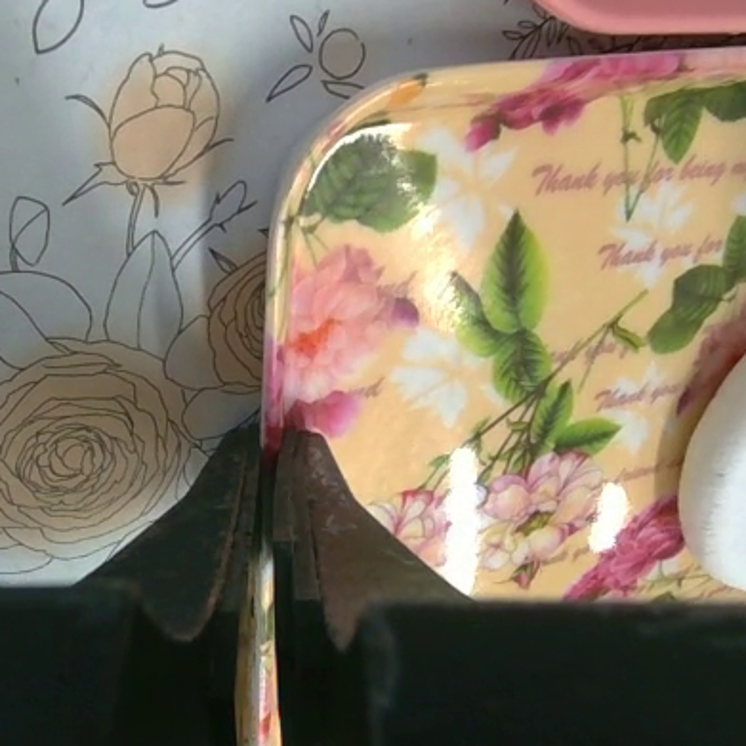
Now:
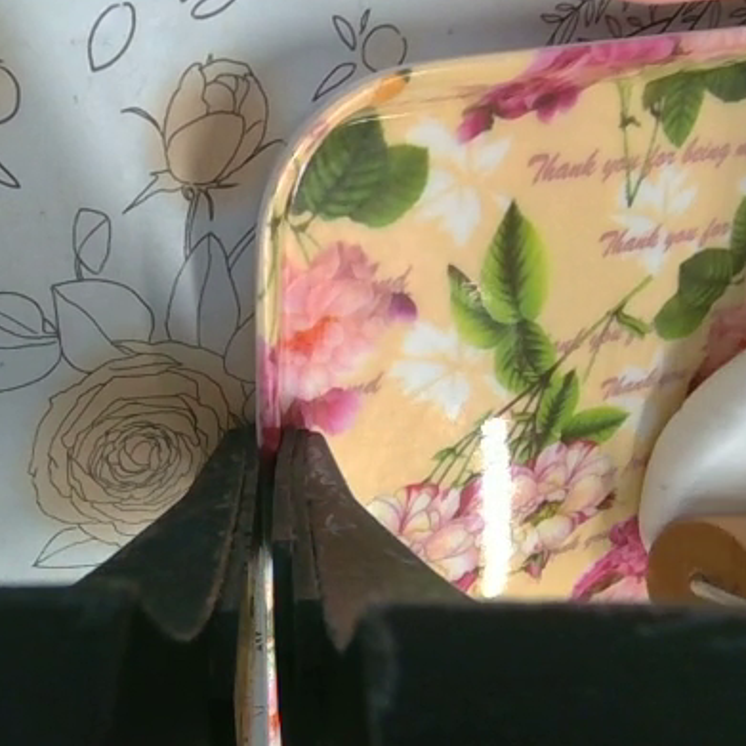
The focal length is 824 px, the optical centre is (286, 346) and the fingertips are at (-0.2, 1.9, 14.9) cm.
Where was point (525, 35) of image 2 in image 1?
[487, 49]
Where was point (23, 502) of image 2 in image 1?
out of view
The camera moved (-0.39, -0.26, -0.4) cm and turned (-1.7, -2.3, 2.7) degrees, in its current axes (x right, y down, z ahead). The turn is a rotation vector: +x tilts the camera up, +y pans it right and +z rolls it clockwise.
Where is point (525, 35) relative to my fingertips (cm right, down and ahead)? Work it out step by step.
Same point in image 1: (487, 49)
Lens distortion: small
Without the rotation = (487, 49) rotated by (1.7, 2.3, -2.7) degrees = (510, 8)
Disparity in y = 8 − 35 = -27 px
Pixels from centre = 8 − 346 = -338 px
Depth = (focal length × move down − pixels from centre × move ahead) ÷ disparity = (824 × (-0.26) − (-338) × (-0.4)) ÷ (-27) = (-214.24 − 135.2) ÷ (-27) = -349.44 ÷ (-27) = 12.9 cm
Right of the camera = (x − centre x) × depth ÷ focal length = (525 − 286) × 12.9 ÷ 824 = 3.7 cm
Down from the camera = (y − centre y) × depth ÷ focal length = (35 − 346) × 12.9 ÷ 824 = -4.9 cm
Offset = (right, down, depth) − fingertips = (3.7, -4.9, 12.9) − (-0.2, 1.9, 14.9) = (3.9, -6.8, -2.0) cm
Between the fingers? no
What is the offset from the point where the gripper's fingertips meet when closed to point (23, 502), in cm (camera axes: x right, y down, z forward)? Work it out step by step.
Same point in image 1: out of view, so can't triangulate
Estimated depth ≈ 13.8 cm
Right of the camera = (x − centre x) × depth ÷ focal length = (23 − 286) × 13.8 ÷ 824 = -4.4 cm
Down from the camera = (y − centre y) × depth ÷ focal length = (502 − 346) × 13.8 ÷ 824 = 2.6 cm
Offset = (right, down, depth) − fingertips = (-4.4, 2.6, 13.8) − (-0.2, 1.9, 14.9) = (-4.2, 0.7, -1.1) cm
Between the fingers? maybe
